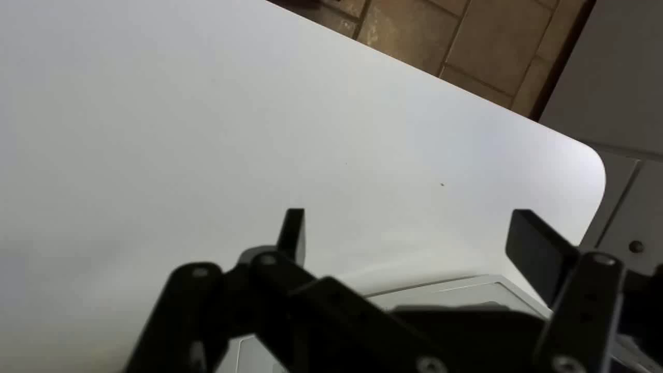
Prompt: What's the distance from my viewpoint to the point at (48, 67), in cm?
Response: 38.3 cm

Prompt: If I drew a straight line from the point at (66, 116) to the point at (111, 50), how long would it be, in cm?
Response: 8.5 cm

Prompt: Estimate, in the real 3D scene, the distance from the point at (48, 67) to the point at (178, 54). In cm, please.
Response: 12.6 cm

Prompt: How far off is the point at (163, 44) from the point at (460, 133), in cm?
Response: 36.7 cm

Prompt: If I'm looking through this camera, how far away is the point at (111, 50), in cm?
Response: 39.1 cm

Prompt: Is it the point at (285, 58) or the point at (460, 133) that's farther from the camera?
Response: the point at (460, 133)

